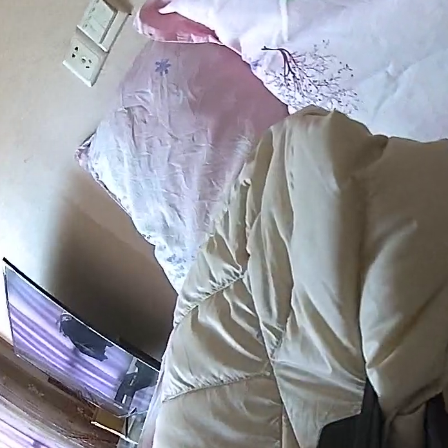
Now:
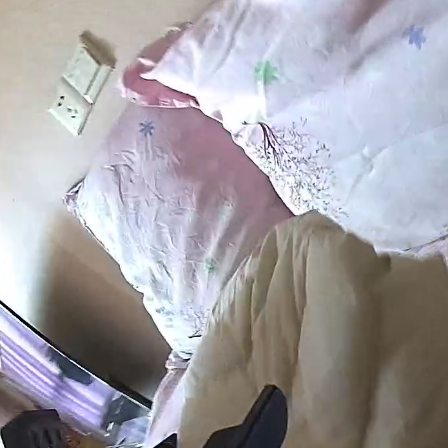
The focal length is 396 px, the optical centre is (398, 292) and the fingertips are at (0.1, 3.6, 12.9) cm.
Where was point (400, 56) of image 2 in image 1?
out of view
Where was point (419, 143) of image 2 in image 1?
[446, 58]
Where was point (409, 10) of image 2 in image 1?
out of view
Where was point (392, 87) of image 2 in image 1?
[418, 1]
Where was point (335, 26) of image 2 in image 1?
out of view
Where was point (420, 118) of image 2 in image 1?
[447, 32]
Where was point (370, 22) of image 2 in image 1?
out of view
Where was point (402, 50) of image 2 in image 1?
out of view
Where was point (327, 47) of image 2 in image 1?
out of view
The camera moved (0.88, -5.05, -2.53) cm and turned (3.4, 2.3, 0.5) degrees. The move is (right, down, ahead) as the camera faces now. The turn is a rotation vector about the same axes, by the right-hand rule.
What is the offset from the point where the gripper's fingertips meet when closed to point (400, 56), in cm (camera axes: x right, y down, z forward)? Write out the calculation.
In image 1: out of view, so can't triangulate
Depth ~ 26.2 cm
Right of the camera ~ 0.2 cm
Down from the camera ~ -17.9 cm
From the fingertips = (right, down, depth) - fingertips = (0.2, -17.9, 26.2) - (0.1, 3.6, 12.9) = (0.1, -21.5, 13.3) cm
Is that point where the fingertips would close? no
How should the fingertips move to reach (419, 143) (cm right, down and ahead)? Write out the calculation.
In image 1: (446, 58)
Lens distortion: too large to triangulate
Depth ~ 33.7 cm
Right of the camera ~ 1.9 cm
Down from the camera ~ -13.3 cm
From the fingertips = (right, down, depth) - fingertips = (1.9, -13.3, 33.7) - (0.1, 3.6, 12.9) = (1.8, -16.9, 20.8) cm
Is that point where the fingertips would close? no
